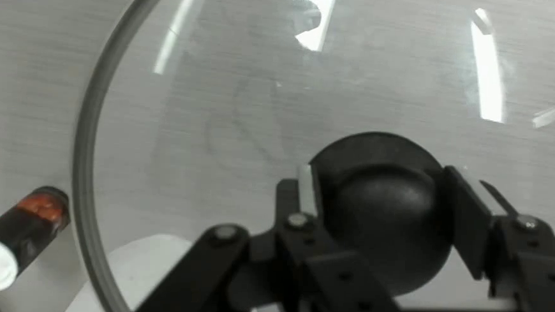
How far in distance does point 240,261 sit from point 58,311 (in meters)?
0.42

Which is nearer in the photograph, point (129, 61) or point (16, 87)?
point (129, 61)

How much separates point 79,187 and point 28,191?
0.772 ft

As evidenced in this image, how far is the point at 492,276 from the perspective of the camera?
13.1cm

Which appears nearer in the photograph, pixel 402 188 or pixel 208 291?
pixel 208 291

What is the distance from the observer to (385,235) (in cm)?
15.0

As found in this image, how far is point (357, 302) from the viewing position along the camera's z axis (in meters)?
0.09

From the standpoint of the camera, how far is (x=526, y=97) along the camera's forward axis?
0.36 m

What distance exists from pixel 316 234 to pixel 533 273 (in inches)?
1.96

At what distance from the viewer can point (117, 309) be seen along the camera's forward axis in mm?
222

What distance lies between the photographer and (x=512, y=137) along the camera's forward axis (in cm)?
37.1

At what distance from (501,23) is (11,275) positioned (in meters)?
0.40

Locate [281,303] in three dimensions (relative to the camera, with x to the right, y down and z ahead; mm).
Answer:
(1, 39, 124)

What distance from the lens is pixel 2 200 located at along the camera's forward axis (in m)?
0.42

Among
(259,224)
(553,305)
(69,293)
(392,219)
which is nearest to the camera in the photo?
(553,305)

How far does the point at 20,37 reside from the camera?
0.36 metres

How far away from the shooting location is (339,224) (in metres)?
0.15

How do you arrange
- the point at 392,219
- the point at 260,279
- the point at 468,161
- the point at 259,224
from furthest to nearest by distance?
the point at 259,224 → the point at 468,161 → the point at 392,219 → the point at 260,279

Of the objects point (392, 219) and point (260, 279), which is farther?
point (392, 219)

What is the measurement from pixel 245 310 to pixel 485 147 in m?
0.31

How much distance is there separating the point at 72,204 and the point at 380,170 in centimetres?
14.0

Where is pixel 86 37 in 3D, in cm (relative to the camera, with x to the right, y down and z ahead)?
(-14.6, -9.0, 36.2)

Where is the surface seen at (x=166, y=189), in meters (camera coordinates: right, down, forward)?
(-0.094, 0.029, 0.403)
